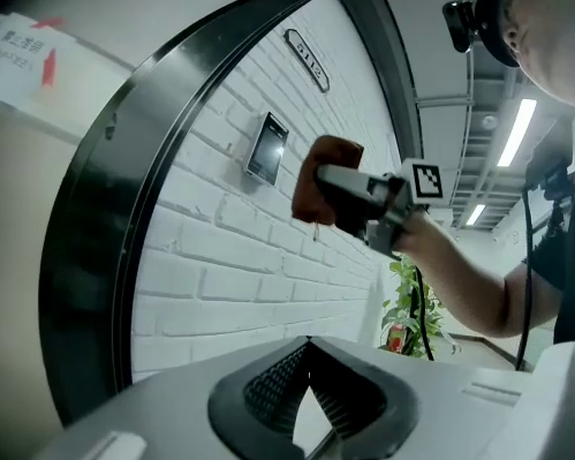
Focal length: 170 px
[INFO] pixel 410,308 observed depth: 1.096 m
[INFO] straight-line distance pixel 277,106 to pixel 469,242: 6.965 m
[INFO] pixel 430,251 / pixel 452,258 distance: 0.038 m
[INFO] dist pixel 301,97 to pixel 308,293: 0.608 m
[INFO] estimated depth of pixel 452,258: 0.193 m
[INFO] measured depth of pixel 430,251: 0.210 m
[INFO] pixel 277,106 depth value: 0.407 m
